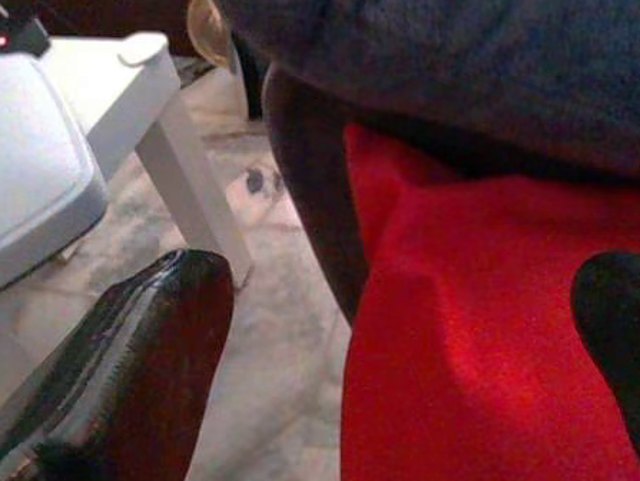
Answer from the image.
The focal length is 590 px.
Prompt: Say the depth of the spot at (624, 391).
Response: 0.084 metres

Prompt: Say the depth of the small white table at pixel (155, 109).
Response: 0.532 metres

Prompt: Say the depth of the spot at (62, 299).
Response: 0.817 metres

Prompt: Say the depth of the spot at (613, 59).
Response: 0.158 metres

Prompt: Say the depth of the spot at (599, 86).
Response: 0.164 metres

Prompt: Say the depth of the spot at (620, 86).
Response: 0.162 metres

